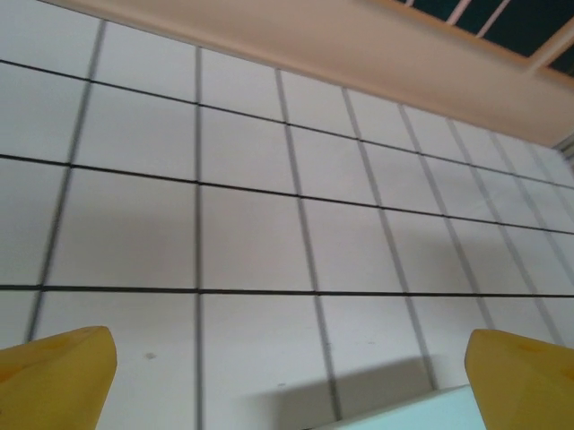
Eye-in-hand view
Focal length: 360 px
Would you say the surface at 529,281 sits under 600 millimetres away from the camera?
Yes
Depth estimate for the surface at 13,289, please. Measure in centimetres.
21.9
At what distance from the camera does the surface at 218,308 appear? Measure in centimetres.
26.3
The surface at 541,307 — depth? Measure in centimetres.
41.4
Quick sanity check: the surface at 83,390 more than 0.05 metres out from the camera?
Yes
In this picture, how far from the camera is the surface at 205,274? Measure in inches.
10.8
